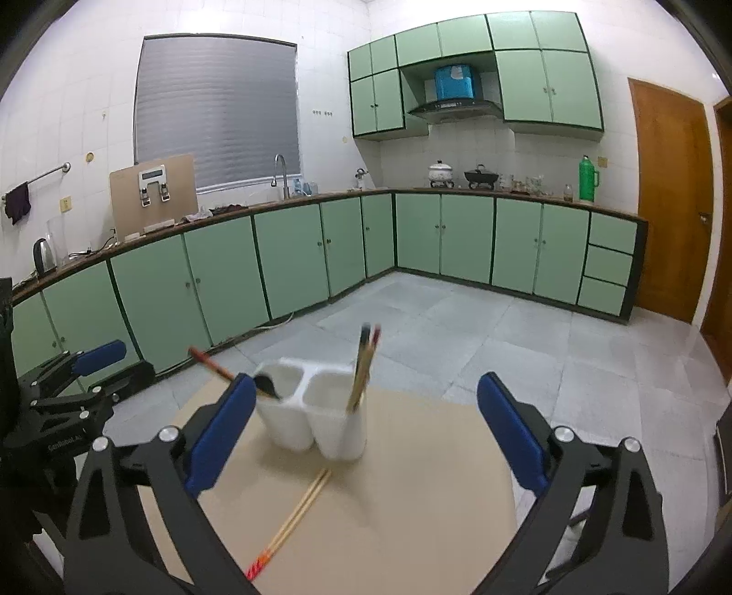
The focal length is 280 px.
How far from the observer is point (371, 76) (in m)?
2.105

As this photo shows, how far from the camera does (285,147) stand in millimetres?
2048

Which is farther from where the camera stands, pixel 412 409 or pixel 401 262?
pixel 401 262

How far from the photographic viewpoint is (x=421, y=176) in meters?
2.676

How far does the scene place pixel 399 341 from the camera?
5.093 feet

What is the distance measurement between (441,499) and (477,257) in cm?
205.6

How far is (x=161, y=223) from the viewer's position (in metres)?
1.239

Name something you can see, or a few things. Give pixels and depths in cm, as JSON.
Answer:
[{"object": "white utensil holder", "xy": [316, 417], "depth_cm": 29.9}, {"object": "tan tabletop", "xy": [412, 481], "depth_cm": 31.2}, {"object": "red-handled utensil", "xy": [213, 364], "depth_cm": 28.0}]

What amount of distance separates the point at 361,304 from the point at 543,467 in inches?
77.94

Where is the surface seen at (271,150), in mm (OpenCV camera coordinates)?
(-783, -1223, 1965)

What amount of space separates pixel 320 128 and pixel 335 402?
2.601m

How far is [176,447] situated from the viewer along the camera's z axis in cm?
6.5

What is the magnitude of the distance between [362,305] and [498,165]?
174.2cm

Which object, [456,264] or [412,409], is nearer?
[412,409]

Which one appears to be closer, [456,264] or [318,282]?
[318,282]

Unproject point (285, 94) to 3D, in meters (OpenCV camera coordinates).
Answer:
(-0.700, -1.766, 1.868)

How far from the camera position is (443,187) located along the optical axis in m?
2.229

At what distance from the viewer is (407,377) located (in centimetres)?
127.2
